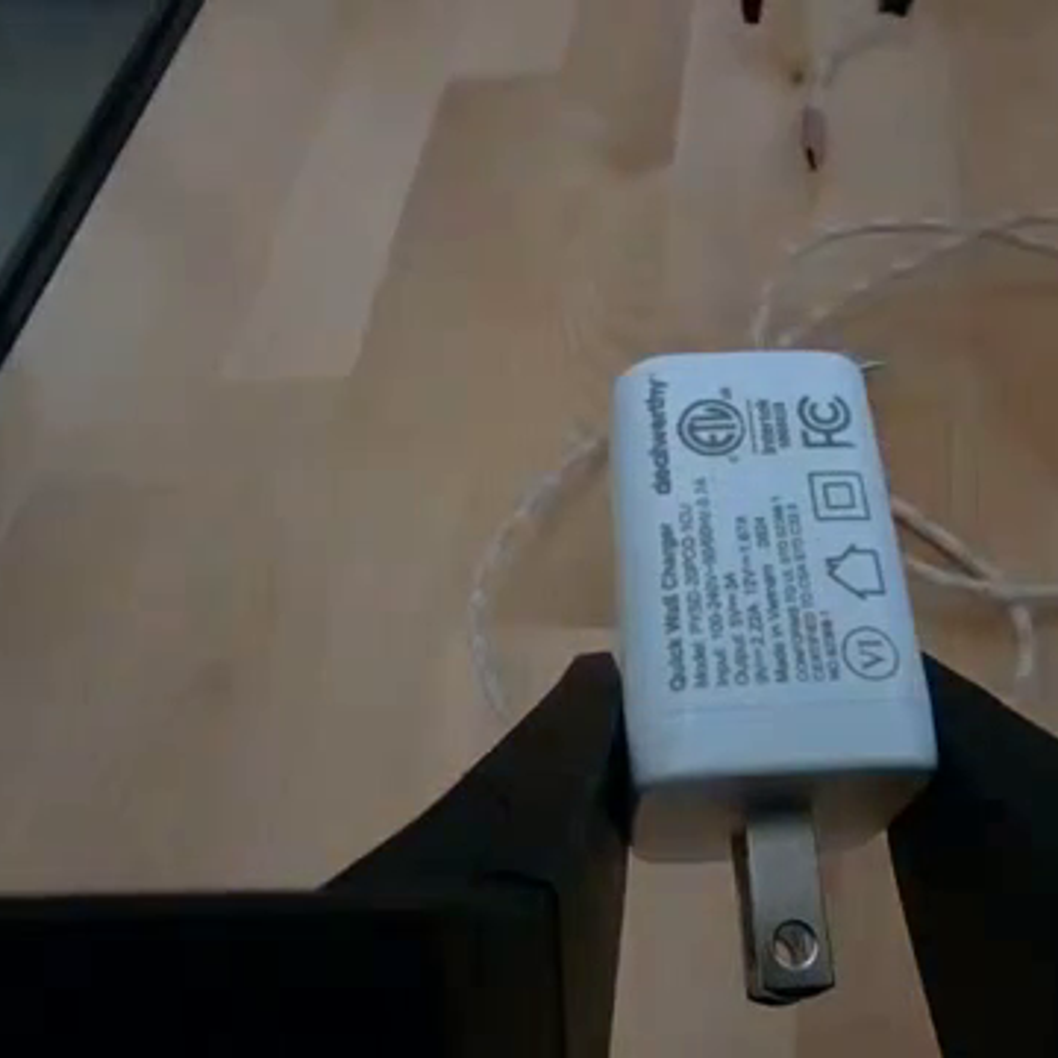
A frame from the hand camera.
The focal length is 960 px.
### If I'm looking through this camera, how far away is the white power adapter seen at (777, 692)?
Its depth is about 6.9cm.

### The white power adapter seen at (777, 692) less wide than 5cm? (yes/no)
Yes

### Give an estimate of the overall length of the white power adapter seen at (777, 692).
That's around 5.5cm.

